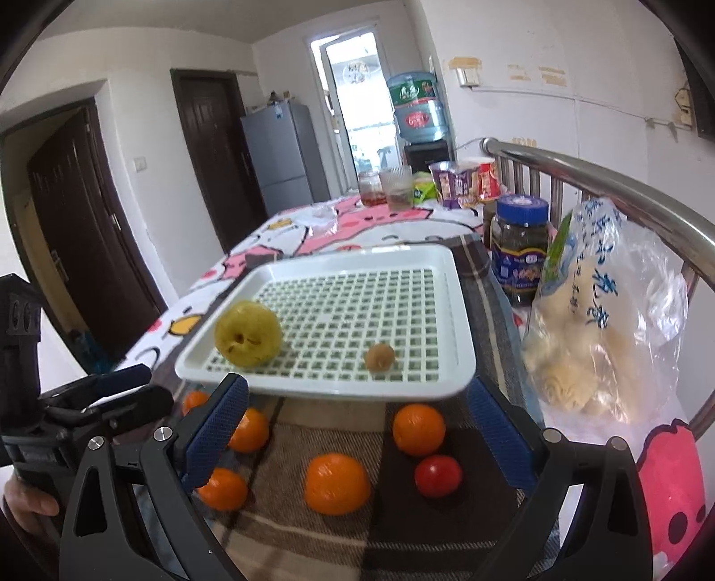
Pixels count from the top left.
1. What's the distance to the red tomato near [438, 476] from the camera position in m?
Around 0.139 m.
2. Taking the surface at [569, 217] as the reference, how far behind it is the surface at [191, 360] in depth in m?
Depth difference is 0.112 m.
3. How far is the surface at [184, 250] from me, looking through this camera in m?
The depth is 1.610 m.
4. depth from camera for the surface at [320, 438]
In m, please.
Somewhere near 0.206 m.
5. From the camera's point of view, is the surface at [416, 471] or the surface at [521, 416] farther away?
I think the surface at [416, 471].
